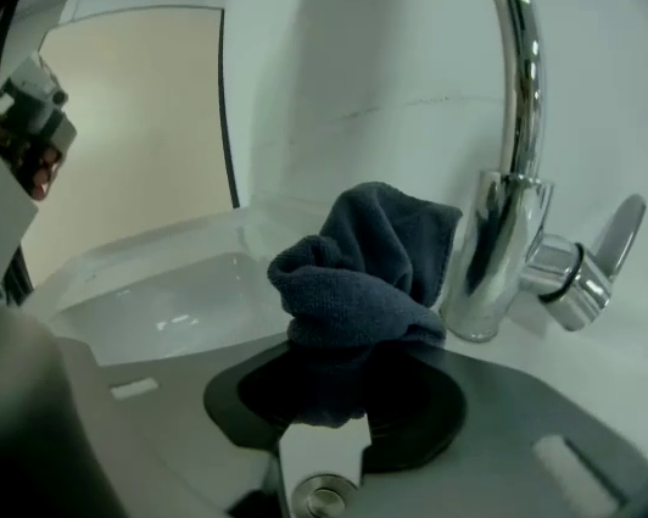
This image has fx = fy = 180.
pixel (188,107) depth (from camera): 0.483m.
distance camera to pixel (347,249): 0.104m.
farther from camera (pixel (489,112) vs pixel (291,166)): Pixel (291,166).
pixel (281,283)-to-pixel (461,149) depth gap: 0.037m.
